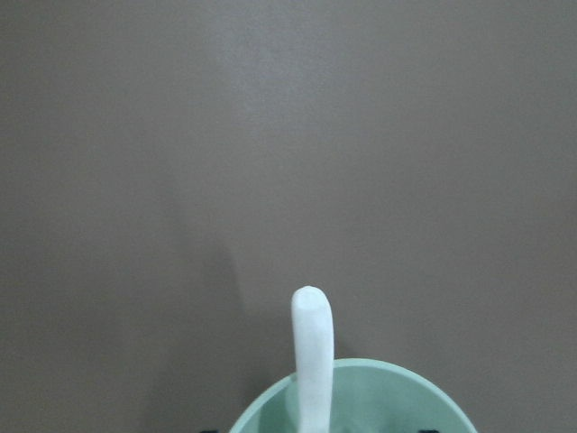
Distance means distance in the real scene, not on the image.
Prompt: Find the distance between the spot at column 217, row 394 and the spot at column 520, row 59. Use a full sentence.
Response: Measured in 3D, the distance from the spot at column 217, row 394 to the spot at column 520, row 59 is 32 cm.

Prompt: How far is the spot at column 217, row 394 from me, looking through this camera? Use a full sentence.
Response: The distance between the lens and the spot at column 217, row 394 is 23 cm.

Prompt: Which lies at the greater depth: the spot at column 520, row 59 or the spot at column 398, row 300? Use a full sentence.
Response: Comparing the spot at column 398, row 300 and the spot at column 520, row 59, the more distant object is the spot at column 520, row 59.

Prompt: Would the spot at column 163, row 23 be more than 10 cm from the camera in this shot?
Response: yes

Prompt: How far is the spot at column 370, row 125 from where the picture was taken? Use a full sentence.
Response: The spot at column 370, row 125 is at a depth of 28 cm.

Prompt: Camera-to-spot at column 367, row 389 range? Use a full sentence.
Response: The depth of the spot at column 367, row 389 is 21 cm.

